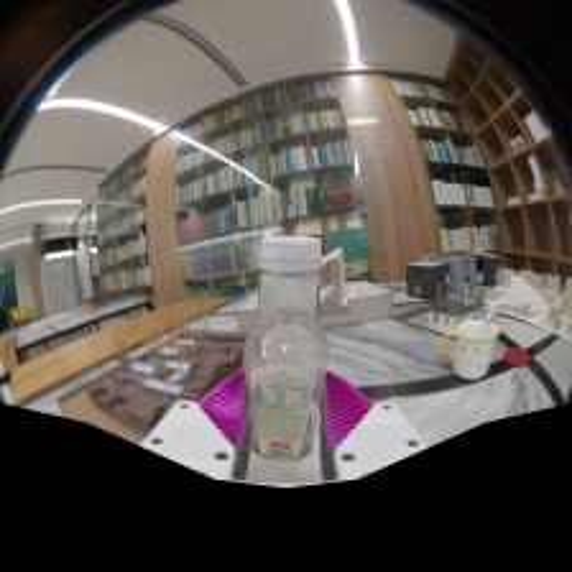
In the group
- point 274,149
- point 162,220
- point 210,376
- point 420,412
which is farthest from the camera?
point 162,220

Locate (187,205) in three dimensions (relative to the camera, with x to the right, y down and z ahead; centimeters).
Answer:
(-126.1, -102.0, 253.3)

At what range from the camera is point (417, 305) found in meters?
0.789

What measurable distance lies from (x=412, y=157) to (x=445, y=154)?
45.8 cm

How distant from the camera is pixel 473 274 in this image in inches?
19.11

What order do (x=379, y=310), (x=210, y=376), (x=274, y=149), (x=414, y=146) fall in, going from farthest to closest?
(x=274, y=149) → (x=414, y=146) → (x=379, y=310) → (x=210, y=376)

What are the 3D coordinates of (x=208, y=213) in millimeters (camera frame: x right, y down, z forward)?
(-938, -865, 2473)

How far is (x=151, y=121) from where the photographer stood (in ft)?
7.107

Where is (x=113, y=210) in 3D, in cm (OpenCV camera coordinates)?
(-319.9, -138.2, 300.2)

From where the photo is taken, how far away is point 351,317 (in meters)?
0.726

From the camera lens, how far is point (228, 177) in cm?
232.1

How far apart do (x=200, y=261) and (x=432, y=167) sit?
9.868 ft

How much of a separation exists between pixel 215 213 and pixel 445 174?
2960 mm

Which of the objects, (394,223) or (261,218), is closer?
(394,223)

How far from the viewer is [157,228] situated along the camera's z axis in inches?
107.48

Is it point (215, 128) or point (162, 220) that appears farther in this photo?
point (162, 220)

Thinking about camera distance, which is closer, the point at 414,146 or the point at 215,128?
the point at 414,146

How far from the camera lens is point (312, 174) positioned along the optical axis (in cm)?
211.6

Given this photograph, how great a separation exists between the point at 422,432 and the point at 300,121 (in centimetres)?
268.8

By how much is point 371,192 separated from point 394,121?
0.969m

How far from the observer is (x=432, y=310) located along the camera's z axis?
0.616 meters

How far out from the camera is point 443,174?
2.041 meters

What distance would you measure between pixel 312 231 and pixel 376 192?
76.3 cm
